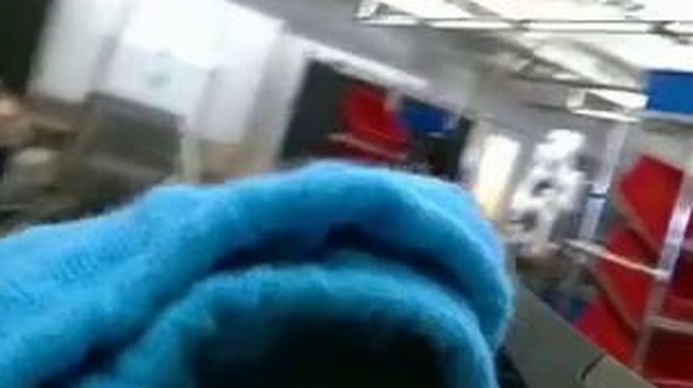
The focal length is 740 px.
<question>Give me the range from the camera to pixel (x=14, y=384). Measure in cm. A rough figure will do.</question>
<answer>8</answer>
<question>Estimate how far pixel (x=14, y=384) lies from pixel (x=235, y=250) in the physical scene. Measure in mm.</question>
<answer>27</answer>
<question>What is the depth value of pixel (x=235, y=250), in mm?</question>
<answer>85</answer>
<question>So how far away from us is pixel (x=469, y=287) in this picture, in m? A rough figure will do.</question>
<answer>0.08</answer>
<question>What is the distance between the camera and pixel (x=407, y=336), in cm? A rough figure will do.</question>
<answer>8</answer>
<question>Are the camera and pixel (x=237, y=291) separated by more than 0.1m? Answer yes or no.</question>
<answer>No.</answer>
